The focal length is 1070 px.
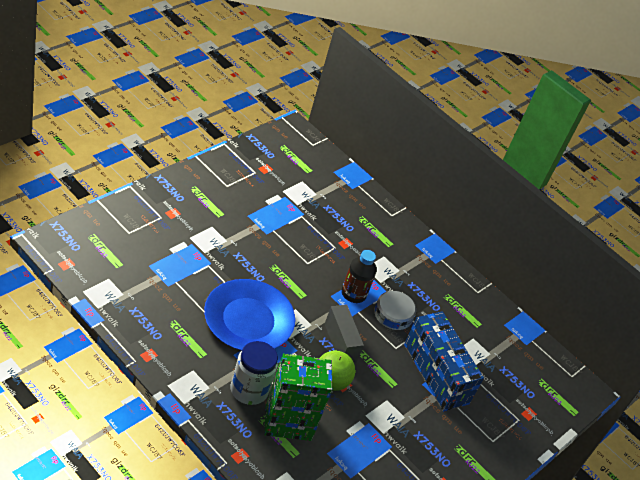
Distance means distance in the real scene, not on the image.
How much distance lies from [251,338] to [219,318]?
7.7 centimetres

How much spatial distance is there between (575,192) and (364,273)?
202.2 cm

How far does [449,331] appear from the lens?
2153 millimetres

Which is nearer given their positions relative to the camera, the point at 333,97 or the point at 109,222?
the point at 109,222

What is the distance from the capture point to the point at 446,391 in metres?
2.105

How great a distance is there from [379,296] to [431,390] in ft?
0.764

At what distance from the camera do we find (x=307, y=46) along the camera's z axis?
4265 mm

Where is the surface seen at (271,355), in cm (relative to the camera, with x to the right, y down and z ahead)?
(-9.0, 21.4, 198.8)

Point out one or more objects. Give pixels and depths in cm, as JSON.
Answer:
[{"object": "bottle", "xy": [359, 277], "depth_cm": 221.6}, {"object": "block", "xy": [344, 332], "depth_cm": 213.7}]

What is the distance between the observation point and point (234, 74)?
13.267ft

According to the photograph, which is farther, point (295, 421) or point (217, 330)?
point (217, 330)

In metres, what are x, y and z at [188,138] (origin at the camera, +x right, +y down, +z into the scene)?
(-0.460, -0.355, 3.748)

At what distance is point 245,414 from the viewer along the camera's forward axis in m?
2.023

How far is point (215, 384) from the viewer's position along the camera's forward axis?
2.054 m

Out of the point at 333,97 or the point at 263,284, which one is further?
the point at 333,97

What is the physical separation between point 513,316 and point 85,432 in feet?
4.030

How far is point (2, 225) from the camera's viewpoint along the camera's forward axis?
329.5 cm

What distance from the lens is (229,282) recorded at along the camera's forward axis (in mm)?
2212
